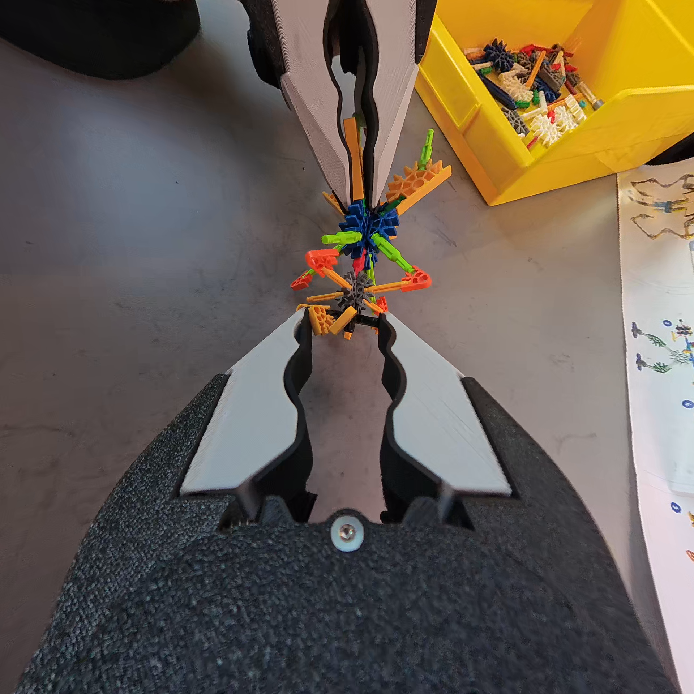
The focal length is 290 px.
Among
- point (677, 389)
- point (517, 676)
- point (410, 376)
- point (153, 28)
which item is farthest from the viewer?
point (677, 389)

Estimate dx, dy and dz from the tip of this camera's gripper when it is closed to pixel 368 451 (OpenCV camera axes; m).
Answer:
(0.012, 0.074, 0.014)

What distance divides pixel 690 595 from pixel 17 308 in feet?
1.357

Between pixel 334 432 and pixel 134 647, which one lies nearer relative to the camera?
pixel 134 647

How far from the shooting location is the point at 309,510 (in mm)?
150

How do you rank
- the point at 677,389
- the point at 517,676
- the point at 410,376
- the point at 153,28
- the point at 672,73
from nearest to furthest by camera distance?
the point at 517,676 < the point at 410,376 < the point at 153,28 < the point at 677,389 < the point at 672,73

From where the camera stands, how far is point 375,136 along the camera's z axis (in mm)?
145

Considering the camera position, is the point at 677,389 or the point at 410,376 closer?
the point at 410,376

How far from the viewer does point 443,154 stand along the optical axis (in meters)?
0.264

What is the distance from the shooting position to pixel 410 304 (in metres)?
0.206

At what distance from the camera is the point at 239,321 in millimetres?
170

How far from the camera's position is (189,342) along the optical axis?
15.9 cm

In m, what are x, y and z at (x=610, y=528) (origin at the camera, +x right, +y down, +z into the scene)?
(0.175, 0.121, 0.194)

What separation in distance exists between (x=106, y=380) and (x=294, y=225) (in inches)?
5.56

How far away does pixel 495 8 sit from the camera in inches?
11.50

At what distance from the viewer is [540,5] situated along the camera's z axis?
310 millimetres

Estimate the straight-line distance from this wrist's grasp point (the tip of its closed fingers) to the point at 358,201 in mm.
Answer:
66

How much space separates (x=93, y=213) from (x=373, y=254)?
0.528 feet

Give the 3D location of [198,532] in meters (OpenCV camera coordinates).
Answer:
(-0.028, 0.035, 0.055)

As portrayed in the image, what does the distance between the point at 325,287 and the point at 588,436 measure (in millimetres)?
218

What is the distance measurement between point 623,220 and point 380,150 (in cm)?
32.3

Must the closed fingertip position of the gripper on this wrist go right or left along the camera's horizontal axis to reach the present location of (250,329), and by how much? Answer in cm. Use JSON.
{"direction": "left", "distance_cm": 5.6}

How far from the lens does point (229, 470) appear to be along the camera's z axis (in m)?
0.066

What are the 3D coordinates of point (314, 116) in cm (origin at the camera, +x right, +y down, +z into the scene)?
(-1.5, -10.8, 13.7)

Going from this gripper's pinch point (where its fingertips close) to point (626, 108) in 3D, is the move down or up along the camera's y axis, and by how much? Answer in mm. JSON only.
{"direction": "up", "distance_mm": 131}

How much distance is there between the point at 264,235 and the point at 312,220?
3.7cm
